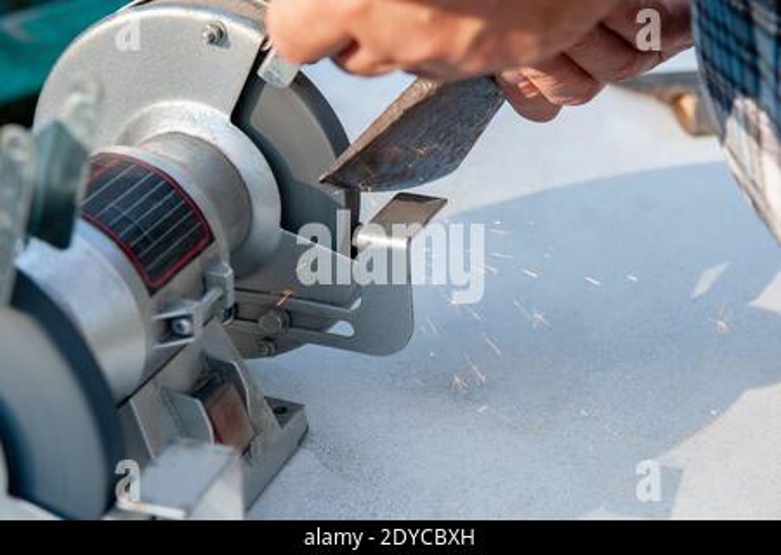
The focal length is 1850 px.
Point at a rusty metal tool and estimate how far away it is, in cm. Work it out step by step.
Pixel: (419, 136)
Edge pixels: (332, 184), (500, 89)
Span in pixels = √((500 - 332)² + (184 - 89)²) = 193 px
Physical span ≈ 9.5 cm
Depth = focal length × physical span / span in pixels = 1850 × 9.5 / 193 = 91.1 cm
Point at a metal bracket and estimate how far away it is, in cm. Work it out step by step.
Pixel: (370, 299)
Edge pixels: (245, 354), (445, 203)
Span in pixels = √((445 - 245)² + (354 - 203)²) = 251 px
Physical span ≈ 12.6 cm
Depth = focal length × physical span / span in pixels = 1850 × 12.6 / 251 = 92.9 cm
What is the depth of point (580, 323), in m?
1.033
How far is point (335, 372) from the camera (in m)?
1.001
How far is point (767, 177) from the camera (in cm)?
81.4
